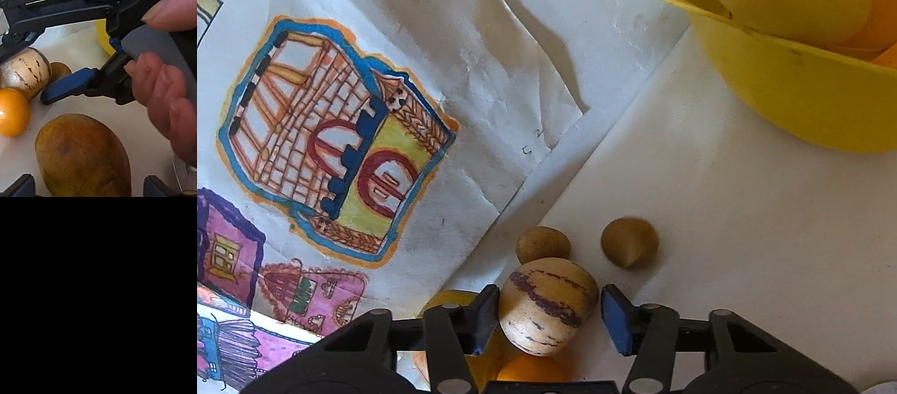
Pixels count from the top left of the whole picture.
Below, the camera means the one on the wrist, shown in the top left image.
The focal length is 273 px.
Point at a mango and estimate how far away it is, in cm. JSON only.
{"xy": [85, 172], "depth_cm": 13.8}
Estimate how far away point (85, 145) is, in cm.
14.2
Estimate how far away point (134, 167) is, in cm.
21.4
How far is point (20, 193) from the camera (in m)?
0.114
